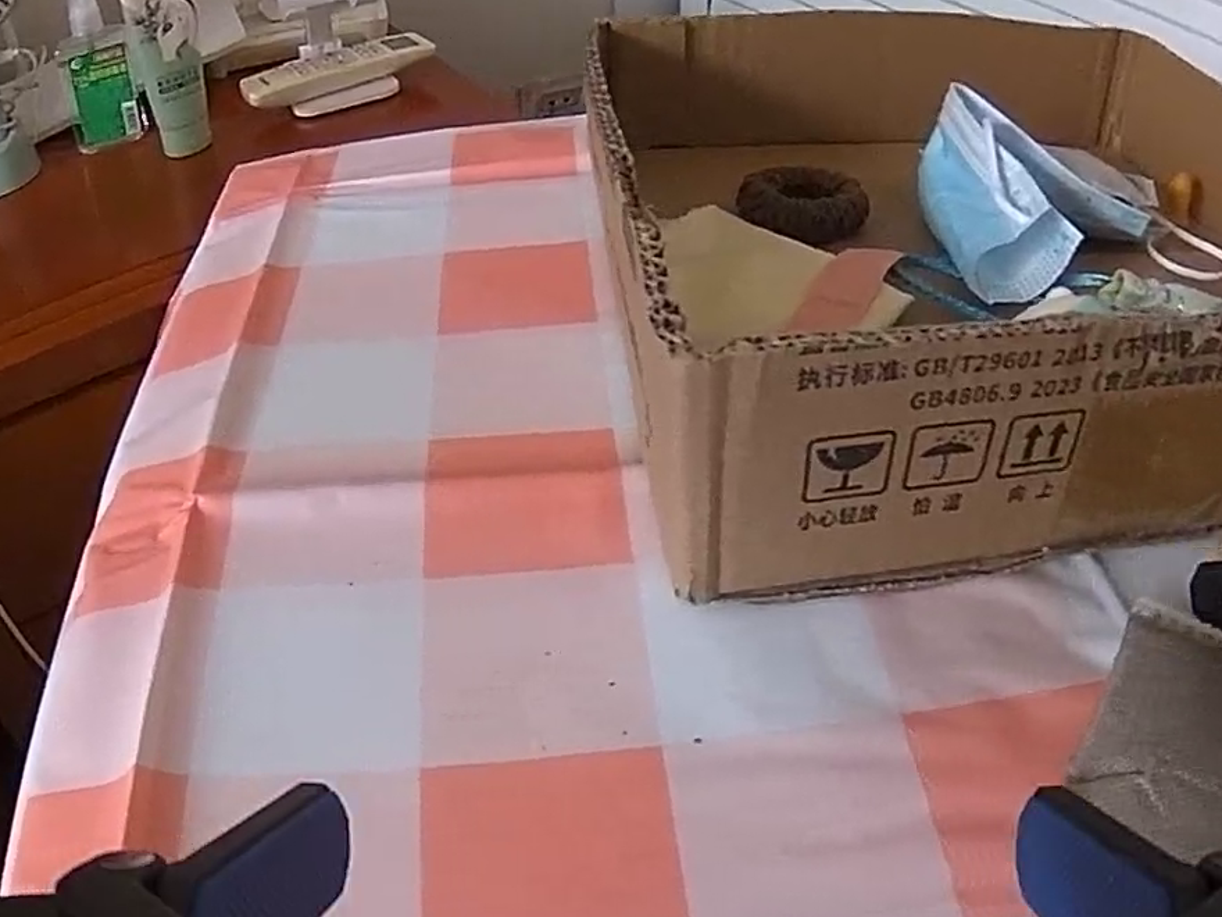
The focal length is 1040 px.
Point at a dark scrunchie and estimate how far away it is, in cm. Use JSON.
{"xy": [821, 209], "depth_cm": 33.7}
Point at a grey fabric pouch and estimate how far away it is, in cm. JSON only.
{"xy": [1199, 755], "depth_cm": 20.2}
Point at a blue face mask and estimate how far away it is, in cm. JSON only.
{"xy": [1014, 216], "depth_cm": 28.8}
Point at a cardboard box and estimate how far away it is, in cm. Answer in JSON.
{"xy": [899, 453], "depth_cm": 22.1}
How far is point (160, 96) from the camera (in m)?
0.538
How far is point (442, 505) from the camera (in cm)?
27.4
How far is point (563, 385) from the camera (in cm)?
31.3
